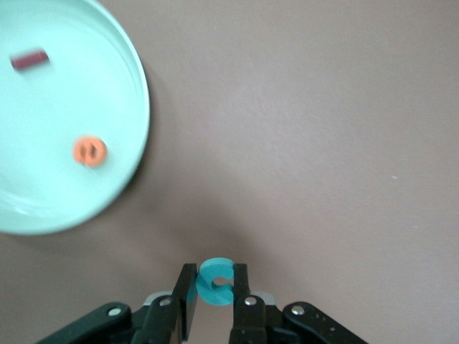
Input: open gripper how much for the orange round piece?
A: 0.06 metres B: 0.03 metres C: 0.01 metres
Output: B
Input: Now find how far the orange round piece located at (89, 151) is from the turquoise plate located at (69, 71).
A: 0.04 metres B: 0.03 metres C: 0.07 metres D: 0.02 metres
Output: C
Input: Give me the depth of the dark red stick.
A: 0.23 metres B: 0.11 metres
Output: A
